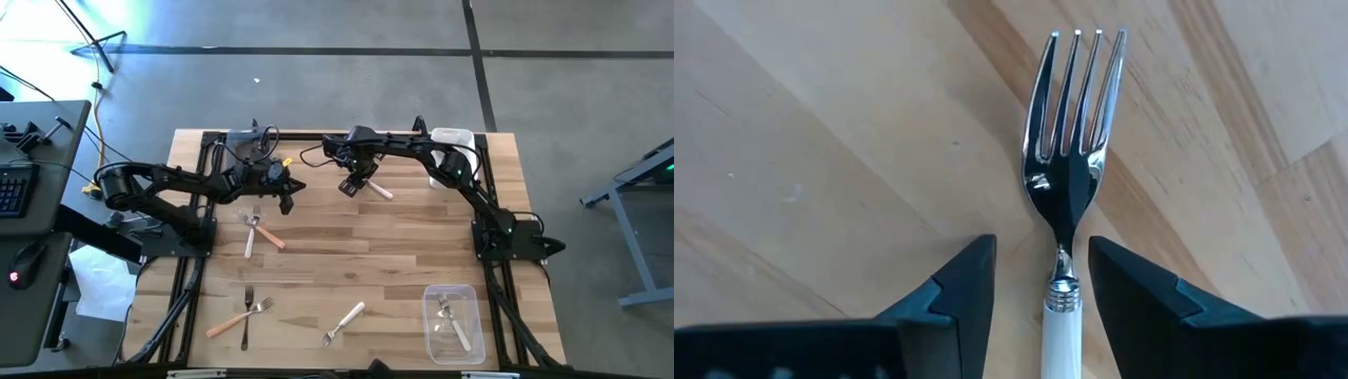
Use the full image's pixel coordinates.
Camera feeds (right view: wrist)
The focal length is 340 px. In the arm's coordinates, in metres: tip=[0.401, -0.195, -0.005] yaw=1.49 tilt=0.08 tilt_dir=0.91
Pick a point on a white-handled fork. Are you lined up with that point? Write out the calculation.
White-handled fork: pixel (1072, 200)
Where the gripper would land: (1050, 247)
Gap right in the image ≈ 0.004 m
Gap up in the image ≈ 0.019 m
Image right, in the arm's axes = (cos(yaw), sin(yaw)) = (cos(1.49), sin(1.49)) = (0.081, 0.997)
Image up, in the arm's axes = (-sin(yaw), cos(yaw)) = (-0.997, 0.081)
Move = gap right * image right + gap up * image up = 0.004 * (0.081, 0.997) + 0.019 * (-0.997, 0.081) = (-0.019, 0.006) m
New position = tip + move = (0.401, -0.195) + (-0.019, 0.006) = (0.382, -0.189) m
Length of the move = sqrt((-0.019)^2 + 0.006^2) = 0.01992 m
Lined up (within 0.02 m)? 0.01992 < 0.02, so yes
